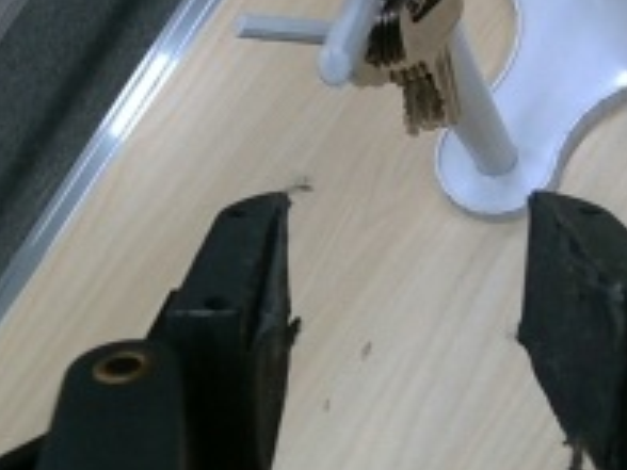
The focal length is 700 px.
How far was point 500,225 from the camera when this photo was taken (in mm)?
328

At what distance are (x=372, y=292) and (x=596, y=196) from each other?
4.57 inches

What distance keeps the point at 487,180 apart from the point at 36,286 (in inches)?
10.88

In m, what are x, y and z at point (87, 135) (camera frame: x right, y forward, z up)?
(-0.387, 1.216, 0.172)

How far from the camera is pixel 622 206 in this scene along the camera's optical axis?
0.31m

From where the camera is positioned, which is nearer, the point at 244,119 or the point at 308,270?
the point at 308,270

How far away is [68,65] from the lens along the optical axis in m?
1.27

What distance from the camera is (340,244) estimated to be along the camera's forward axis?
0.36 m

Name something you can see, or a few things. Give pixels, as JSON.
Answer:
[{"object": "metal rail", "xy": [110, 135]}]

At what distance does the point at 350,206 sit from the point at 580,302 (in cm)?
28.0

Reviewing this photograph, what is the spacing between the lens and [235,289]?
7.8 cm

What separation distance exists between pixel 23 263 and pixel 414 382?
1.02 metres

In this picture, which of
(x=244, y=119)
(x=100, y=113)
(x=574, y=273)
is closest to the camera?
(x=574, y=273)

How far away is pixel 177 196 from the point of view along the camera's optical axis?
15.93 inches

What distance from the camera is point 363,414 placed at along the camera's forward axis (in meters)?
0.33

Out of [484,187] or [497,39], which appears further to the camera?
[497,39]

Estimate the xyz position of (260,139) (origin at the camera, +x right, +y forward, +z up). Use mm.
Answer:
(-29, 391, 54)

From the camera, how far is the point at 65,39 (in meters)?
1.29
